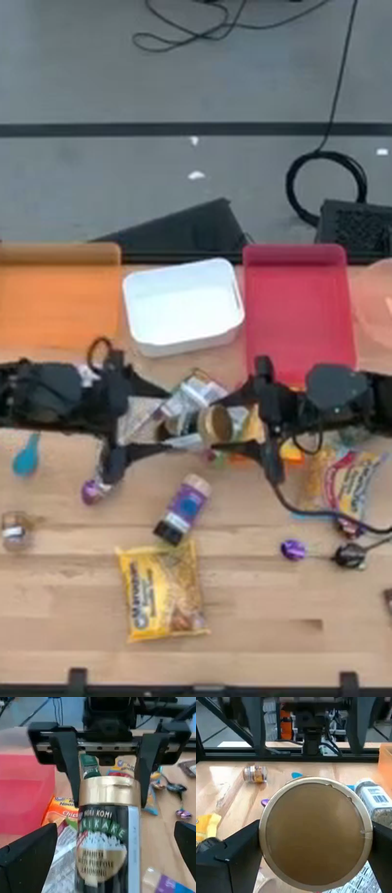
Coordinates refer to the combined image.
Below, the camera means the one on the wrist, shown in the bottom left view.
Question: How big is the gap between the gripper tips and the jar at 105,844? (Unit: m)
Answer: 0.032 m

